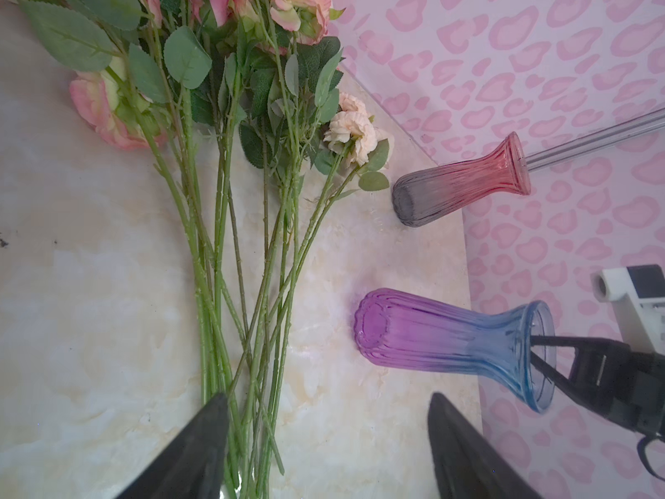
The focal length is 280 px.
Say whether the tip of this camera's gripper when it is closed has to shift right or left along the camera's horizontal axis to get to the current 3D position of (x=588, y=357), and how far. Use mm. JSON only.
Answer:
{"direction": "right", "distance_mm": 256}

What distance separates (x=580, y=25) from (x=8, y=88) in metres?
0.769

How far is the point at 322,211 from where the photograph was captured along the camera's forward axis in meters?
0.392

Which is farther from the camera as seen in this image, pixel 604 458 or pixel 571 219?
pixel 571 219

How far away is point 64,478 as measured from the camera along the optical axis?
0.603ft

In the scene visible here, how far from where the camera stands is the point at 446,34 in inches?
19.99

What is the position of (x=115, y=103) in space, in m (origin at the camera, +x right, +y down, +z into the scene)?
(-0.167, -0.105, 0.209)

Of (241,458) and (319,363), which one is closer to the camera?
(241,458)

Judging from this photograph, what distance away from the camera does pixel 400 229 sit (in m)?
0.576

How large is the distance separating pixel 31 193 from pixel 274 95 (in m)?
0.219

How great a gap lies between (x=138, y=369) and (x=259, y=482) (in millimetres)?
159

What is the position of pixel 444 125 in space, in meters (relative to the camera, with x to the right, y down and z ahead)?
(0.280, -0.291, 0.705)

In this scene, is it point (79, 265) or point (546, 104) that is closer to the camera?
point (79, 265)

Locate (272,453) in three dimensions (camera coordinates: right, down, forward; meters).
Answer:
(-0.064, 0.203, 0.295)

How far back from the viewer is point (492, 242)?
0.849 meters

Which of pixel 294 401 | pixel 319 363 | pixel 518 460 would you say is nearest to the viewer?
pixel 294 401

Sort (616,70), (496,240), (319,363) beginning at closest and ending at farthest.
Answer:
(319,363)
(616,70)
(496,240)

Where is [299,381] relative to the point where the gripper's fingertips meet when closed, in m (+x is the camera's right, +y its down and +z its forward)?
(-0.038, 0.097, 0.241)

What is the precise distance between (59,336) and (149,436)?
99mm

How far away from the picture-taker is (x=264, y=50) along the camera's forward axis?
30.3cm

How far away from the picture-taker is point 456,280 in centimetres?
74.2

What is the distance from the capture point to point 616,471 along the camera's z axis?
23.09 inches

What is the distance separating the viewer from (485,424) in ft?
2.468

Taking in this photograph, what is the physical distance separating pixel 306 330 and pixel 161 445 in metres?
0.177

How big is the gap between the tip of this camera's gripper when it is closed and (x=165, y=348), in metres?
0.205

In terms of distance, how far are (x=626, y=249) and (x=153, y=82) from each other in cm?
92.9

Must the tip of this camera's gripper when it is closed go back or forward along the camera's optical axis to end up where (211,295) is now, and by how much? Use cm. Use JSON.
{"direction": "forward", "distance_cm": 15.0}
